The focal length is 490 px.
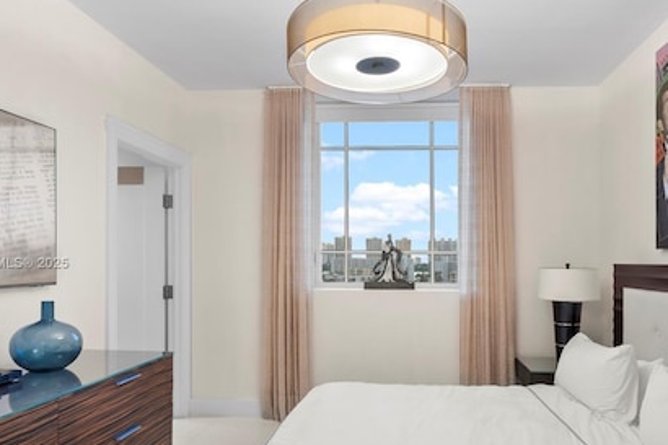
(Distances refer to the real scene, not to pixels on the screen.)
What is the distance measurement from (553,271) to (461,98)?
60.0 inches

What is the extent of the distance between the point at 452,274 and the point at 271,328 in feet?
5.12

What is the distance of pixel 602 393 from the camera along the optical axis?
2179 millimetres

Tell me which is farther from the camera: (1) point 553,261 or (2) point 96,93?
(1) point 553,261

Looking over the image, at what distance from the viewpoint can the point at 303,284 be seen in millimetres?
3937

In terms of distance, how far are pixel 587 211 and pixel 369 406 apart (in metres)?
2.48

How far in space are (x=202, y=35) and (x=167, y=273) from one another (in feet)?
6.25

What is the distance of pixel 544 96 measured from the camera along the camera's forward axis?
12.7 ft

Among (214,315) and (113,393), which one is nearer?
(113,393)

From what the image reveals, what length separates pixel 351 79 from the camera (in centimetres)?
211

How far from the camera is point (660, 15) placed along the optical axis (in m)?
2.73

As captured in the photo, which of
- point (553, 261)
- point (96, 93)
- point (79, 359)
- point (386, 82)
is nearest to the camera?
point (386, 82)

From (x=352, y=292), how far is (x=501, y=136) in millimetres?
1693

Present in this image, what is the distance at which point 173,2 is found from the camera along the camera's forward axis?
9.47ft

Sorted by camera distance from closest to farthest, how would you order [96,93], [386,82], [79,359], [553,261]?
[386,82] < [79,359] < [96,93] < [553,261]

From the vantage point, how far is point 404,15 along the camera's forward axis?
167cm

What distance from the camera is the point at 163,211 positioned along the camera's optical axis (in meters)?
4.20

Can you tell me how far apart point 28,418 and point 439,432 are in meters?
1.54

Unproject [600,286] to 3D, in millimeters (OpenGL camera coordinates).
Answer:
(1937, -461, -3393)

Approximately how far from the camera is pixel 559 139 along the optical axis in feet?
12.6

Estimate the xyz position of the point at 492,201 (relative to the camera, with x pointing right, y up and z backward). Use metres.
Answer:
(1.24, 0.16, -3.77)

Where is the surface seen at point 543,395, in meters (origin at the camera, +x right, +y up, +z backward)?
(1.14, -0.94, -2.53)

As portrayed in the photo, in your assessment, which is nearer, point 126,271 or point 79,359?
point 79,359
